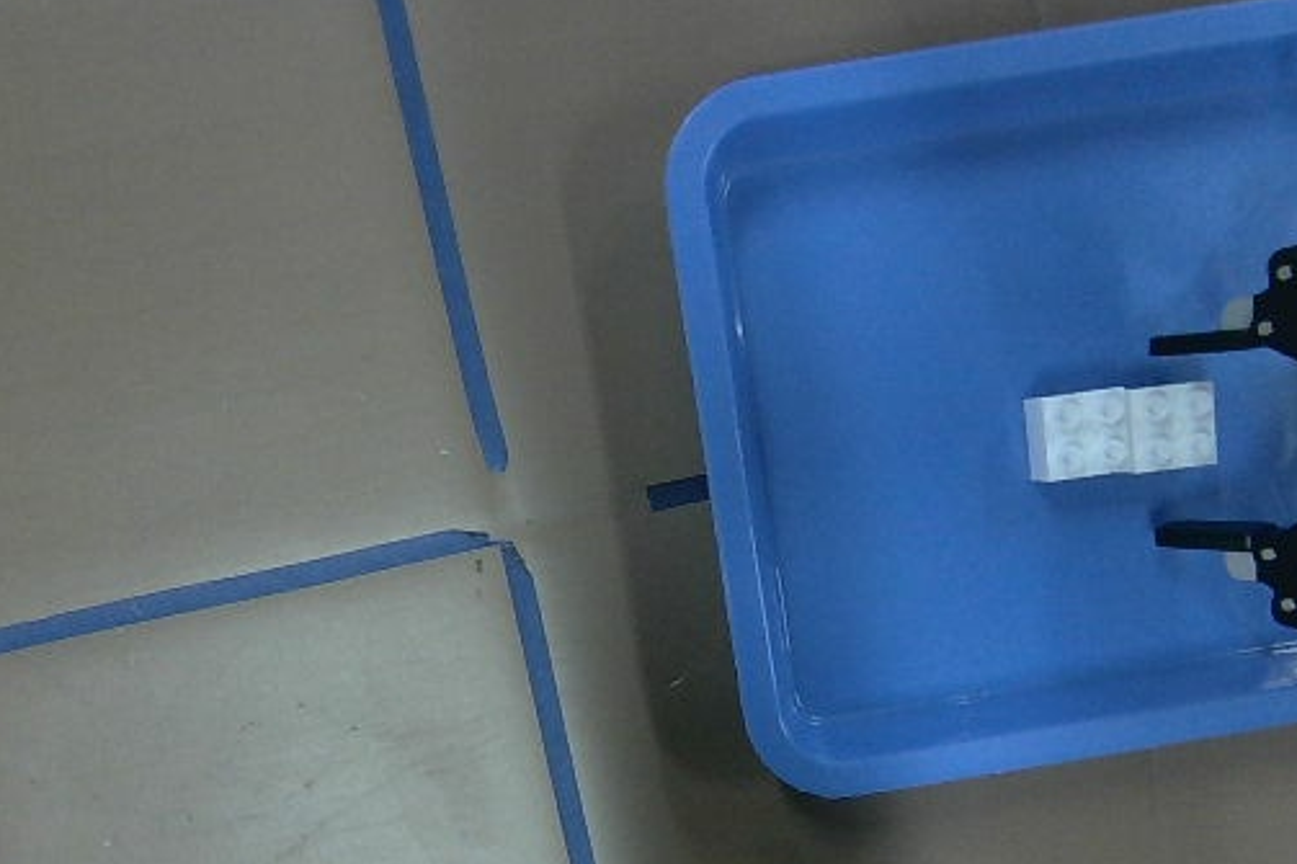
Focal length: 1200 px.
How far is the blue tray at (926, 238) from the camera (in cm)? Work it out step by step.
True size ≈ 26.6 cm
Edges: (1040, 34), (1147, 745)
Size in pixels = √((1147 − 1040)² + (745 − 34)²) = 719 px
Depth = focal length × true size ÷ size in pixels = 1200 × 26.6 ÷ 719 = 44.4 cm
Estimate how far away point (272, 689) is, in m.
0.477
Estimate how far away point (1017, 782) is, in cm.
49.2
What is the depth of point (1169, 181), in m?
0.464
